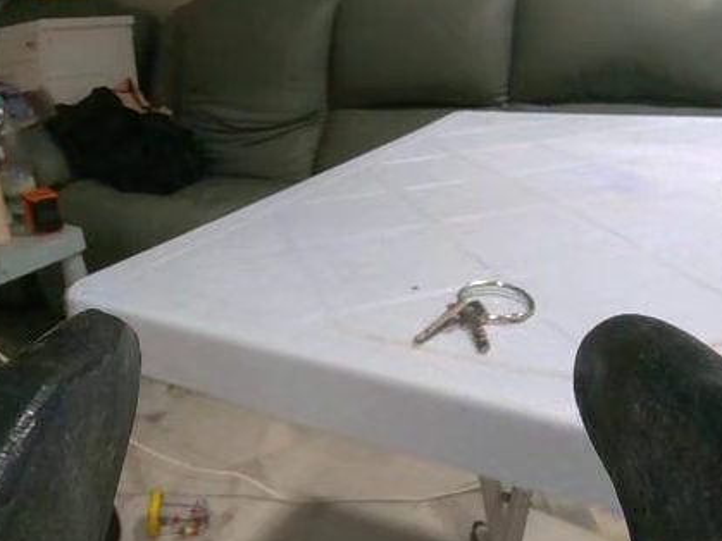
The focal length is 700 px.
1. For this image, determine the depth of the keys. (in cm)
roughly 37.7 centimetres
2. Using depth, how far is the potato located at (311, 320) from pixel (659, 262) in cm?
potato not visible
